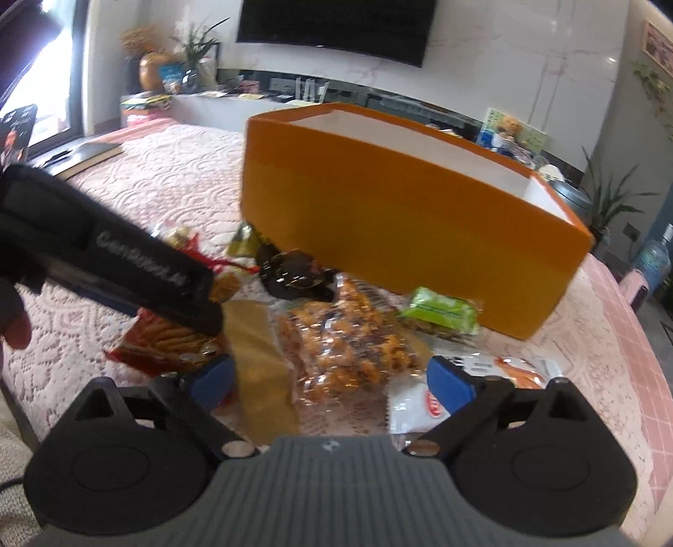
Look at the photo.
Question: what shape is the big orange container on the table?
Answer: It's a long rectangular box.

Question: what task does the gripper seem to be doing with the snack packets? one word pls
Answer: Sorting

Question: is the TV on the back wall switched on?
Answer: No, its screen is dark.

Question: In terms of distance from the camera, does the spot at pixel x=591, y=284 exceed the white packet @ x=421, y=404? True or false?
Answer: true

